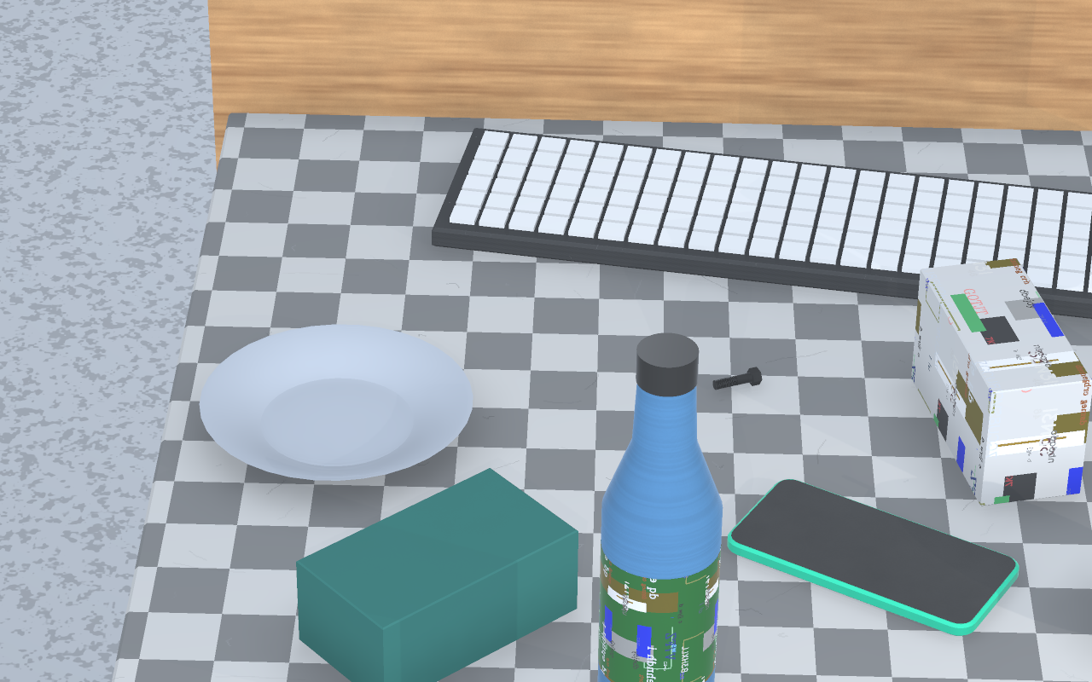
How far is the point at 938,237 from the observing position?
6.974 ft

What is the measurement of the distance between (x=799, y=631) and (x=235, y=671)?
11.88 inches

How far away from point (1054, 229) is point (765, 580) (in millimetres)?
392

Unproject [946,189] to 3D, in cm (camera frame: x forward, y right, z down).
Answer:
(217.3, 25.6, -9.7)

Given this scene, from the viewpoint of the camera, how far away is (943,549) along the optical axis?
1.868 m

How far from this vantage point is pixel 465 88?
2259 millimetres

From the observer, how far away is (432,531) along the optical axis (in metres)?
1.802

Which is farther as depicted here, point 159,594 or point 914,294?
point 914,294

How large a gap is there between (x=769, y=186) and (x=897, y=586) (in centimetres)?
40.5

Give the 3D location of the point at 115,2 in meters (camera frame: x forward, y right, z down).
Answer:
(3.889, -0.493, -0.388)

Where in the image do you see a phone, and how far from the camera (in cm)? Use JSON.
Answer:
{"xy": [874, 557], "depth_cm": 186.2}

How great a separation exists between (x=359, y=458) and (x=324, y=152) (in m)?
0.351

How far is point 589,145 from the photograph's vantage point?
221.0 centimetres

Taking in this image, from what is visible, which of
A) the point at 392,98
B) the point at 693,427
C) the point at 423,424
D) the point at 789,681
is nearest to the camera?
the point at 693,427

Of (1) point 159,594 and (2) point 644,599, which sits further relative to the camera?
(1) point 159,594

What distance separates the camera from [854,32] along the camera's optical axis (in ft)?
7.309

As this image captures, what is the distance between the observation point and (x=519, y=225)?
2.127m

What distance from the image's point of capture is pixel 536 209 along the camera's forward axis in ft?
7.032

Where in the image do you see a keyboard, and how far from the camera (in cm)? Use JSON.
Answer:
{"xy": [758, 217], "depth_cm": 213.7}
